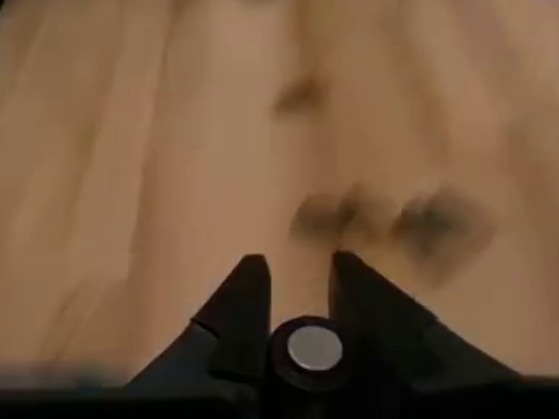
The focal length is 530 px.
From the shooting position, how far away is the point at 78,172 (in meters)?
0.397

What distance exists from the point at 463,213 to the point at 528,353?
0.315ft

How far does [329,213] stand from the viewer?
0.360m

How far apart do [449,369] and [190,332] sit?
33 mm

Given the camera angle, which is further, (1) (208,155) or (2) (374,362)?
(1) (208,155)

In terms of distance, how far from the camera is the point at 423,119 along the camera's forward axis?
0.413 meters

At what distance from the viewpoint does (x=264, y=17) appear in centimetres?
51.7

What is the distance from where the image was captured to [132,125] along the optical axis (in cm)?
42.7

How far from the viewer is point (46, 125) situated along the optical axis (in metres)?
0.436

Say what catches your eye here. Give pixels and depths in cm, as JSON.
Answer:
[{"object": "battery", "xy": [312, 353], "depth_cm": 8.1}]

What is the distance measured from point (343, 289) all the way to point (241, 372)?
29 millimetres

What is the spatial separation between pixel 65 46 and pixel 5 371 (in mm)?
337

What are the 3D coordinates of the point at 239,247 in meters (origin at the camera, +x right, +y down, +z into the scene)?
(-0.027, 0.025, 0.347)

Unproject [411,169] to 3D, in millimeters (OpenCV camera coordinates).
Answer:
(92, -28, 381)

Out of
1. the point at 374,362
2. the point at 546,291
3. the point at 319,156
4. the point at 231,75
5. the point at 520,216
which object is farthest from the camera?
the point at 231,75

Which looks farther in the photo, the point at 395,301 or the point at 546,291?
the point at 546,291

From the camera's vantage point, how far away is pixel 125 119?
17.07 inches

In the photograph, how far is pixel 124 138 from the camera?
419mm
